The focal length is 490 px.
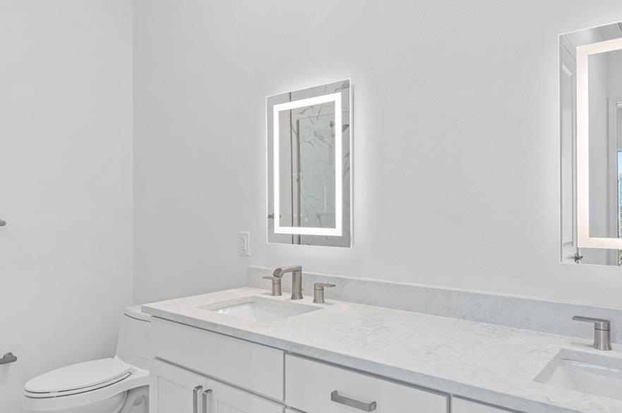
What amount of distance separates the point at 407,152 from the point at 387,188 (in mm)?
154

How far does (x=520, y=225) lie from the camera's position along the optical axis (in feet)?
4.75

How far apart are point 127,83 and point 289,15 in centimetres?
134

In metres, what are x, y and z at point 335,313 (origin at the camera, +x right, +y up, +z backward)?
(0.09, -0.37, -1.69)

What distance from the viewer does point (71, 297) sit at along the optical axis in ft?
9.10

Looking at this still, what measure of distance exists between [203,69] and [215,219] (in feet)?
2.55

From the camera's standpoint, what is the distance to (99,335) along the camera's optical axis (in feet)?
9.48

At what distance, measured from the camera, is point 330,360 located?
1.26 meters

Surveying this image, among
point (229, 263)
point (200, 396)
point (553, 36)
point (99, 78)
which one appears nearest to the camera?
point (553, 36)

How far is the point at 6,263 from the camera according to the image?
8.39ft

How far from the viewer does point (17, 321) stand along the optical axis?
8.47ft

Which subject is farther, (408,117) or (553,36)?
(408,117)

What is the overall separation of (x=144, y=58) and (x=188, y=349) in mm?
1938

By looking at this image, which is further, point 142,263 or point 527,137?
point 142,263

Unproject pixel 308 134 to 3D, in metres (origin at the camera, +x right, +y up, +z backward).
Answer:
(0.00, 0.30, -2.06)

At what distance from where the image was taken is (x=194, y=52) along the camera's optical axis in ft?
8.62

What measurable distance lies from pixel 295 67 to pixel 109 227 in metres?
1.54

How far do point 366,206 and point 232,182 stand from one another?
2.69ft

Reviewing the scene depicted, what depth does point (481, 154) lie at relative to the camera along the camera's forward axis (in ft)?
5.03

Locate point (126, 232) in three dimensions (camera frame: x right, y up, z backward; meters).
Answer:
(-1.08, -0.15, -3.01)

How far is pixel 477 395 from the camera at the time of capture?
98cm

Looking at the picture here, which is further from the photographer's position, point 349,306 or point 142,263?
point 142,263

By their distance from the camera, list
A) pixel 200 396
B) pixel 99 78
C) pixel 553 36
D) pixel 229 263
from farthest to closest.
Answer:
1. pixel 99 78
2. pixel 229 263
3. pixel 200 396
4. pixel 553 36
